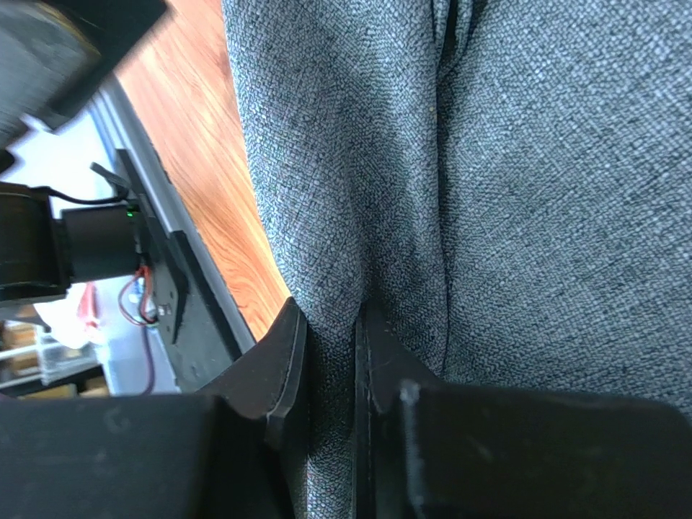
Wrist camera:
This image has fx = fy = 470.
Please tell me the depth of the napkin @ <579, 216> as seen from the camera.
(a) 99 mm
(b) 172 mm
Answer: (a)
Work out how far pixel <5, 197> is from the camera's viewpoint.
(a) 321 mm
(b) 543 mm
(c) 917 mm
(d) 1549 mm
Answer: (a)
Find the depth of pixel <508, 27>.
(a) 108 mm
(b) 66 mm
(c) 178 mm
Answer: (a)
